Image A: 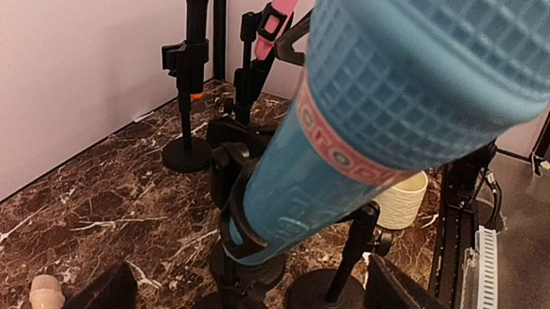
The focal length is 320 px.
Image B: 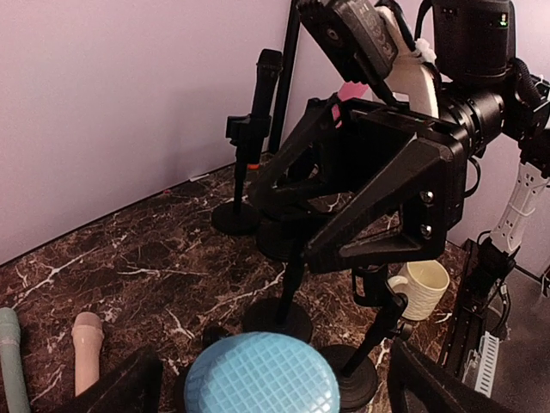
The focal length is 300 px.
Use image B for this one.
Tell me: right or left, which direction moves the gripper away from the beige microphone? right
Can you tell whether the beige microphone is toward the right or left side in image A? left
